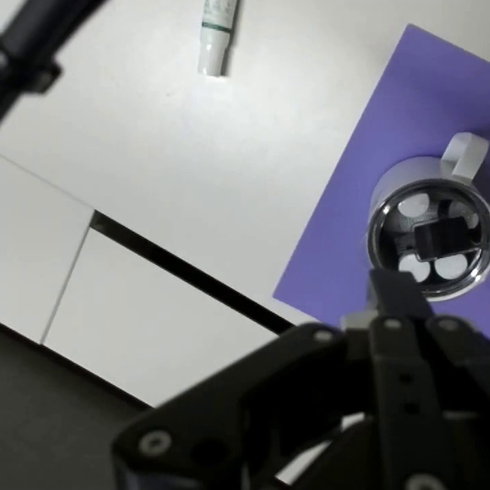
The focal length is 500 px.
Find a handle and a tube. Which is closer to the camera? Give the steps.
Handle: pixel (471, 147), depth ≈ 32.1 cm
Tube: pixel (217, 22), depth ≈ 37.9 cm
Depths: 32.1 < 37.9
Answer: handle
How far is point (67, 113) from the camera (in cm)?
44.3
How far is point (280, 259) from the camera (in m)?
0.459
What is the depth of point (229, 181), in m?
0.442
